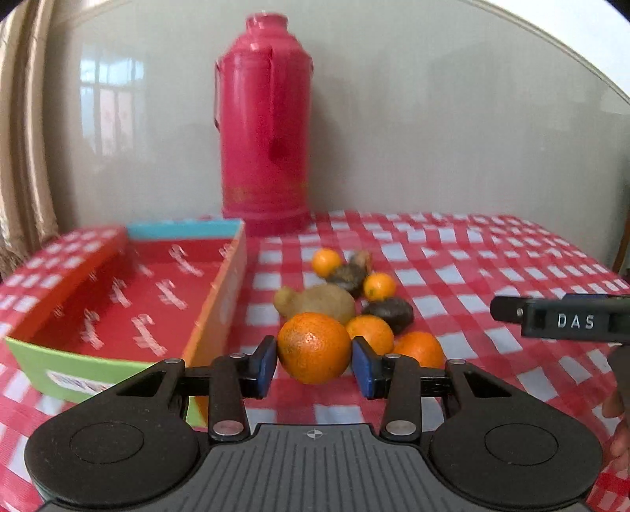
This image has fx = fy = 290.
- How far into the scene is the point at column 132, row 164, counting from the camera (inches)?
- about 19.9 inches
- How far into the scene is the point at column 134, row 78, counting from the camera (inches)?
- about 16.7 inches
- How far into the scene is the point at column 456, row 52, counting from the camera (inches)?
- about 17.7 inches
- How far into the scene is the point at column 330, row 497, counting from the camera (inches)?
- about 1.6 inches
